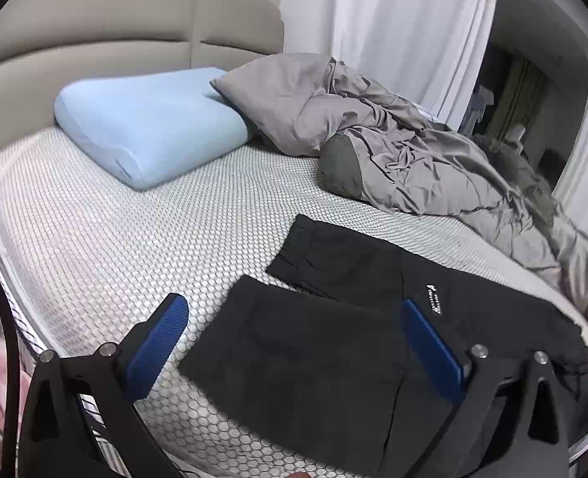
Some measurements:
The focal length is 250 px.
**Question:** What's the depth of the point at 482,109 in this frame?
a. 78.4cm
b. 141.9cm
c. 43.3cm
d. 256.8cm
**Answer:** d

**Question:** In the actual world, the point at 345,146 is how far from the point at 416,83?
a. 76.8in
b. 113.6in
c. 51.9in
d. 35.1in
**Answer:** c

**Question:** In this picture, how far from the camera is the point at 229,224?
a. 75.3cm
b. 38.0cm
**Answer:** b

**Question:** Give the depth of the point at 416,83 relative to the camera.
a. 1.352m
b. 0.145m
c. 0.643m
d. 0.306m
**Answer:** a

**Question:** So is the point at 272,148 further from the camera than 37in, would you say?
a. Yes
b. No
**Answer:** b

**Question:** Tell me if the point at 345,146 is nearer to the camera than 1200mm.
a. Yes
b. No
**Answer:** a

